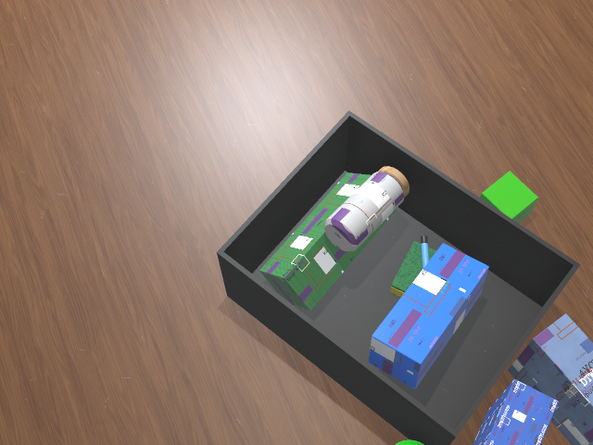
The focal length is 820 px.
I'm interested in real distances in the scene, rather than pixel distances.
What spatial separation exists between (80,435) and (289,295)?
1.205 feet

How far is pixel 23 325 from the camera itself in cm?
127.7

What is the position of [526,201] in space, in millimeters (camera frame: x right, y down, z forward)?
(360, -33, 1291)

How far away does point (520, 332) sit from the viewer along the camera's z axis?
1261 mm

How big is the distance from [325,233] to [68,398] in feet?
1.49

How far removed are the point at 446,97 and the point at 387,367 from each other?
21.27 inches

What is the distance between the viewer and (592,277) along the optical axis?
1.30 meters

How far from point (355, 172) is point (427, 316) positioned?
32.5 cm

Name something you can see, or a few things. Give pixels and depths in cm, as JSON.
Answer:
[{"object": "box", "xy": [427, 315], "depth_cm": 113.7}]

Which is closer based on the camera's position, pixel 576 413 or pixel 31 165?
pixel 576 413

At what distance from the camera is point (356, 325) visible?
1268 mm

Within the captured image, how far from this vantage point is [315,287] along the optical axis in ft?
4.04

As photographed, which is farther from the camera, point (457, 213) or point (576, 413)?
point (457, 213)

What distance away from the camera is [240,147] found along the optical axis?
55.61 inches

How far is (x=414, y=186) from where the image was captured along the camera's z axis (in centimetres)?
126.6

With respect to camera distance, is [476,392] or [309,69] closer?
[476,392]

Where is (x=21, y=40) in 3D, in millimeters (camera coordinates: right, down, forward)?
(-506, -335, 1518)

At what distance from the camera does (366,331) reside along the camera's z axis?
126.4 centimetres
